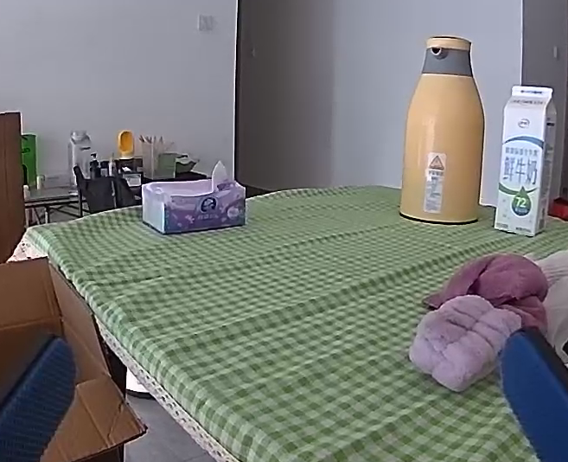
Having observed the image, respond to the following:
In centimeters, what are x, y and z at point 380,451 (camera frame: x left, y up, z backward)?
(-5.6, -12.9, -28.8)

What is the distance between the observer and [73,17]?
2475mm

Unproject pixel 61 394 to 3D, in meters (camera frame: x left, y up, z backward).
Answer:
(0.049, -0.037, -0.107)

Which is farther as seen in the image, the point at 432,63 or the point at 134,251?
the point at 432,63

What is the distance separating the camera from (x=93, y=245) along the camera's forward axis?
2.188ft

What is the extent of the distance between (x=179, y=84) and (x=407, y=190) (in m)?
2.366

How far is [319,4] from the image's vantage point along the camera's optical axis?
13.029 feet

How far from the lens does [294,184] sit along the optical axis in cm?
449.3

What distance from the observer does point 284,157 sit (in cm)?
453.6

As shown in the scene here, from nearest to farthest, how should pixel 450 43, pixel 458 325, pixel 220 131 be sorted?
pixel 458 325 → pixel 450 43 → pixel 220 131

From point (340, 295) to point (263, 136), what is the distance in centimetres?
426.1

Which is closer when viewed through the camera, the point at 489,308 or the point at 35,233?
the point at 489,308

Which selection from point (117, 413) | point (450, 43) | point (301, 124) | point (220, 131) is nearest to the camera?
point (117, 413)

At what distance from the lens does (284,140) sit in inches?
177.26

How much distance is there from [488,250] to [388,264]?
167 millimetres

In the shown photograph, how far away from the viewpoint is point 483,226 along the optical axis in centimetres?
82.8

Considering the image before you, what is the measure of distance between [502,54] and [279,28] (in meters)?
2.101

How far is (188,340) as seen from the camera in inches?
16.55

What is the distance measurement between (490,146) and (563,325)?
2905mm

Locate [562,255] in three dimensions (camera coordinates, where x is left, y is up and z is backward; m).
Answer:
(-0.289, -0.030, -0.501)

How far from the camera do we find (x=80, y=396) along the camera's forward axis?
48.3cm

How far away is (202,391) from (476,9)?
323.9 centimetres

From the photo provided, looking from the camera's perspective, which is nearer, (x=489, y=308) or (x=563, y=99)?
(x=489, y=308)
